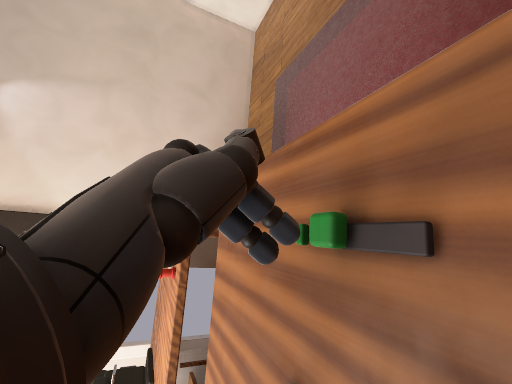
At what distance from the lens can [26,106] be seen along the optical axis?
204.2cm

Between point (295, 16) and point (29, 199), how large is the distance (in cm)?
271.2

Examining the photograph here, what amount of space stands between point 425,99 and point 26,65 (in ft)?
9.869

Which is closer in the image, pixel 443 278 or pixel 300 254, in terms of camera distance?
pixel 443 278

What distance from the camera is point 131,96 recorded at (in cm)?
239.8

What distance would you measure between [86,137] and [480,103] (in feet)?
8.773

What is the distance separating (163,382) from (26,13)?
3.087 meters

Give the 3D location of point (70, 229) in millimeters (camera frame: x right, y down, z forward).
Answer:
(-39, 8, 51)

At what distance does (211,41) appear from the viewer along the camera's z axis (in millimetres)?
2850

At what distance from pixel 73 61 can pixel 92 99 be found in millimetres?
377

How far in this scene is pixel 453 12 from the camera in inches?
35.12

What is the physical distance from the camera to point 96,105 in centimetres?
226.0

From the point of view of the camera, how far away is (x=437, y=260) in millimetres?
136

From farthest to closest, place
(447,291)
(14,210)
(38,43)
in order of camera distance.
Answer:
1. (38,43)
2. (14,210)
3. (447,291)

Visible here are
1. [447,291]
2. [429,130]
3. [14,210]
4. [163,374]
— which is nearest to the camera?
[447,291]

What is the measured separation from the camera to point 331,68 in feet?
4.969

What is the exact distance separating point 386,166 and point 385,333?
4.40 inches

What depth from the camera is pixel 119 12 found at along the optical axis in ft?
8.083

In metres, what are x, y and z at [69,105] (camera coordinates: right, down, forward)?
(-1.663, -0.771, 2.171)

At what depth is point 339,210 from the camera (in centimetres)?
21.1

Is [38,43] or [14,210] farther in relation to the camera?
[38,43]

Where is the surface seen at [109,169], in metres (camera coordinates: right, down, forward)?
(-1.342, -0.206, 2.230)
